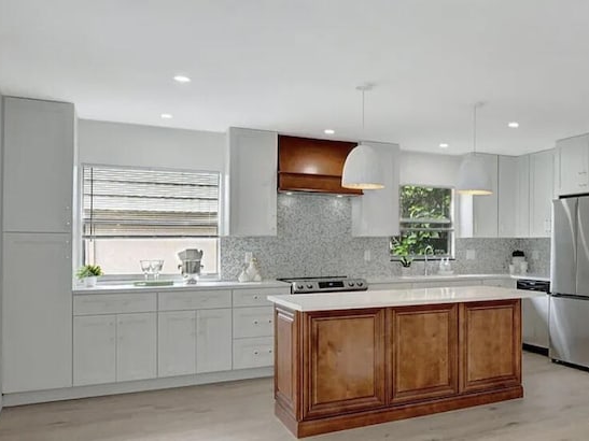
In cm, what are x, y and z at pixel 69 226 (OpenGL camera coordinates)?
(-197, -5, -442)

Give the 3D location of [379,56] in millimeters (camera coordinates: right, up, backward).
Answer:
(540, 1040, -3117)

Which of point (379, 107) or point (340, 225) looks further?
point (340, 225)

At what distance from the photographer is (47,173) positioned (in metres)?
4.35

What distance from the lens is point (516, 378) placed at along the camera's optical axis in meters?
4.28

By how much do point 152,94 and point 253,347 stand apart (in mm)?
2642

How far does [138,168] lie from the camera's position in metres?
5.26

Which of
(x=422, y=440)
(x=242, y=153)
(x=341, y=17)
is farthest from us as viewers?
(x=242, y=153)

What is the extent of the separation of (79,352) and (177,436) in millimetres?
1431

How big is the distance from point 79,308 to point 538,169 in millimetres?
5683

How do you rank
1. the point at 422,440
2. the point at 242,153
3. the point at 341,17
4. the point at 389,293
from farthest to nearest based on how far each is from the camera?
the point at 242,153
the point at 389,293
the point at 422,440
the point at 341,17

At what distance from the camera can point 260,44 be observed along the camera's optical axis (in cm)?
296

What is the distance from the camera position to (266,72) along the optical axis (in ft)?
11.4

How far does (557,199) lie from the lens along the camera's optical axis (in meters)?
5.66

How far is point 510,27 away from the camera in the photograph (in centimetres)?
264

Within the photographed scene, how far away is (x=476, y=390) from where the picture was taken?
4.09m

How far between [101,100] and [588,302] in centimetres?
522

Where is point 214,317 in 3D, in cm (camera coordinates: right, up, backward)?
(-79, -96, -493)

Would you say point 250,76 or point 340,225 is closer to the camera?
point 250,76

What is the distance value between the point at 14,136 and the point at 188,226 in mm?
1892

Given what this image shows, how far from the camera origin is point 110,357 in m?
4.54

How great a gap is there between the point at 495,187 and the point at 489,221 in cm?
48
